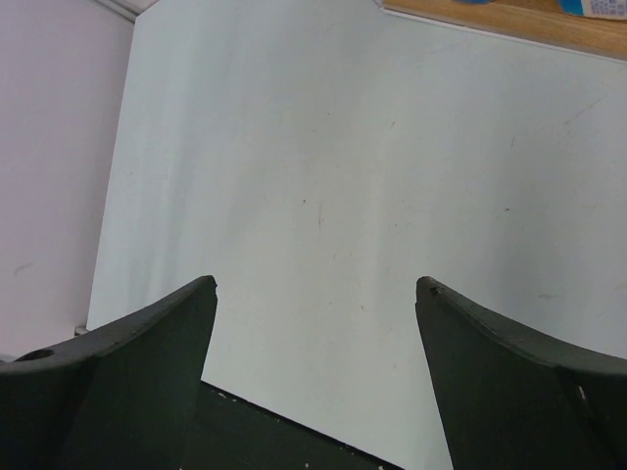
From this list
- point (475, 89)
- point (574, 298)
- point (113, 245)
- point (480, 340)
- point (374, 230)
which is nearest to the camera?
point (480, 340)

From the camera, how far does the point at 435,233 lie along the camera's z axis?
1.136 ft

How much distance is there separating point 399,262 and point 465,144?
12.3 cm

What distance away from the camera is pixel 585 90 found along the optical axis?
285 millimetres

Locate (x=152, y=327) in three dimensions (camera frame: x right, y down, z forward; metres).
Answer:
(-0.040, 0.022, 0.092)

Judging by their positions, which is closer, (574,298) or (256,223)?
(574,298)

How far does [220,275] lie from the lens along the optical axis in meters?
0.535

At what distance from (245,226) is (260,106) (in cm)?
16.9

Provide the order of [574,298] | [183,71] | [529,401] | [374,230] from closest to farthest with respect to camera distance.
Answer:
[529,401], [574,298], [374,230], [183,71]

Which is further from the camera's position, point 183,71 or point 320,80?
point 183,71

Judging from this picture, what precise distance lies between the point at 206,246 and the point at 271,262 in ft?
0.472

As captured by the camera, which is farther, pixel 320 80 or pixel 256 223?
pixel 256 223

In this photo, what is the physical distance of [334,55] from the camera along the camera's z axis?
45.4cm

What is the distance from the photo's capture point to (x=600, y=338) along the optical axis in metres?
0.261

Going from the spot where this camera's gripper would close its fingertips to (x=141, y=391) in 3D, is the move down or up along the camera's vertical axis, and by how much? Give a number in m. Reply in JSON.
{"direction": "down", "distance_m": 0.018}

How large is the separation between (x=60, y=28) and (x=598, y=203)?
0.978 metres

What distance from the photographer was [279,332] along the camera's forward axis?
451mm

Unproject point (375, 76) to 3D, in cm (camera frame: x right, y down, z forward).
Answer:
(6.2, -17.4, 41.1)

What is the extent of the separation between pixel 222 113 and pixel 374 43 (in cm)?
26.8

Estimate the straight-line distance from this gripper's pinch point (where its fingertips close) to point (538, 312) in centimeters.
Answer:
22.1

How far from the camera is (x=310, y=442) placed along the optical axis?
40.0 cm

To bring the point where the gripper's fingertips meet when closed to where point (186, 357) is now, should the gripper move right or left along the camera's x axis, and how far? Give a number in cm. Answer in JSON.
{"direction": "left", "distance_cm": 3.8}

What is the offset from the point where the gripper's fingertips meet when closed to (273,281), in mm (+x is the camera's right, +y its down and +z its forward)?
(-52, 36, 318)

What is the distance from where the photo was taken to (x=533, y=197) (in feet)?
0.981

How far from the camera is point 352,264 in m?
0.399

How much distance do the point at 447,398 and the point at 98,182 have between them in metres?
0.917

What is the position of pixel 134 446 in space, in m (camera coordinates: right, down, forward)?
(-0.040, 0.046, 0.083)
